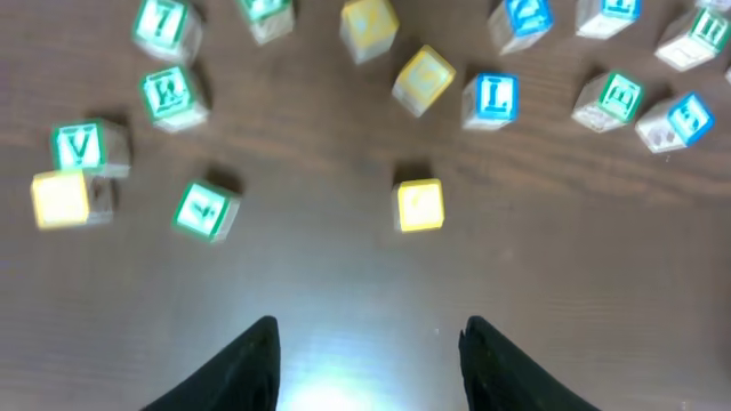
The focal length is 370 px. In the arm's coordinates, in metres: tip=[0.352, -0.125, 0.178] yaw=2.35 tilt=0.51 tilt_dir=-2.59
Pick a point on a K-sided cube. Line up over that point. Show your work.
K-sided cube: at (679, 120)
Spot straight below the gripper: (335, 260)
Error right in the image ≈ 0.252 m
Error up in the image ≈ 0.108 m
Image right, in the arm's axes = (cos(yaw), sin(yaw)) = (cos(2.35), sin(2.35)) = (-0.703, 0.711)
Image up, in the arm's axes = (-sin(yaw), cos(yaw)) = (-0.711, -0.703)
Move = error right × image right + error up × image up = 0.252 × (-0.703, 0.711) + 0.108 × (-0.711, -0.703) = (-0.254, 0.103) m
Goal = tip + move = (0.352, -0.125) + (-0.254, 0.103) = (0.098, -0.022) m
Distance to move = √((-0.254)² + 0.103²) = 0.274 m
Lined up already (within 0.02 m)? 0.274 ≥ 0.02, so no
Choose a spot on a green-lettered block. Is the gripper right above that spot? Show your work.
Green-lettered block: at (203, 217)
Spot straight below the gripper: (335, 260)
Error right in the image ≈ -0.087 m
Error up in the image ≈ 0.031 m
Image right, in the arm's axes = (cos(yaw), sin(yaw)) = (cos(2.35), sin(2.35)) = (-0.703, 0.711)
Image up, in the arm's axes = (-sin(yaw), cos(yaw)) = (-0.711, -0.703)
Move = error right × image right + error up × image up = -0.087 × (-0.703, 0.711) + 0.031 × (-0.711, -0.703) = (0.039, -0.084) m
Goal = tip + move = (0.352, -0.125) + (0.039, -0.084) = (0.391, -0.209) m
Distance to move = √(0.039² + (-0.084)²) = 0.093 m
Lined up (within 0.02 m)? 0.093 ≥ 0.02, so no
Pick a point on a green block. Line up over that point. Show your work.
Green block: at (623, 93)
Spot straight below the gripper: (335, 260)
Error right in the image ≈ 0.208 m
Error up in the image ≈ 0.126 m
Image right, in the arm's axes = (cos(yaw), sin(yaw)) = (cos(2.35), sin(2.35)) = (-0.703, 0.711)
Image up, in the arm's axes = (-sin(yaw), cos(yaw)) = (-0.711, -0.703)
Move = error right × image right + error up × image up = 0.208 × (-0.703, 0.711) + 0.126 × (-0.711, -0.703) = (-0.236, 0.059) m
Goal = tip + move = (0.352, -0.125) + (-0.236, 0.059) = (0.116, -0.066) m
Distance to move = √((-0.236)² + 0.059²) = 0.243 m
Lined up already (within 0.02 m)? 0.243 ≥ 0.02, so no
